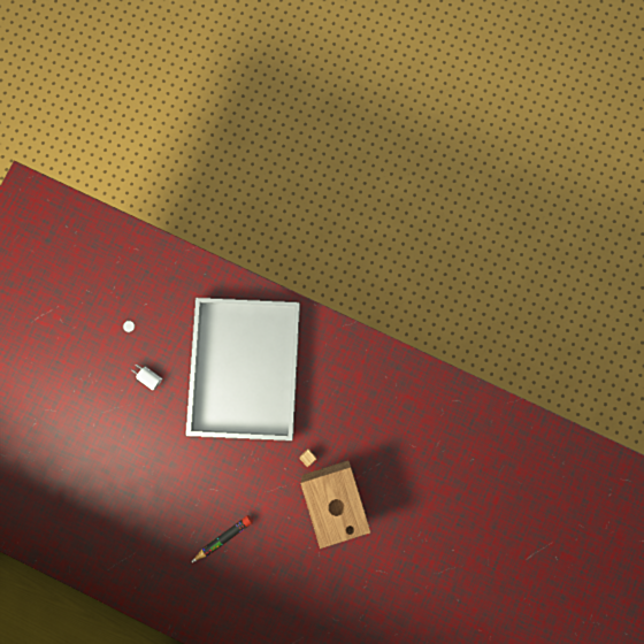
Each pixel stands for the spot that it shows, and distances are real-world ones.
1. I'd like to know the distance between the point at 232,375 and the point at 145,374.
0.16 metres
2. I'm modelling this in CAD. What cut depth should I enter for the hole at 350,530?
0.02 metres
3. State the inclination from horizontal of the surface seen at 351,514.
1 deg
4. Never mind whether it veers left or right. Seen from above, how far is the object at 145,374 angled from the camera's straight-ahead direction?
55 deg
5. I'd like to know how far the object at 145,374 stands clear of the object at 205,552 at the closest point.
0.29 metres
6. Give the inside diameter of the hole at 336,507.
0.03 metres
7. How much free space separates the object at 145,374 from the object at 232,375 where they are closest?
0.06 metres
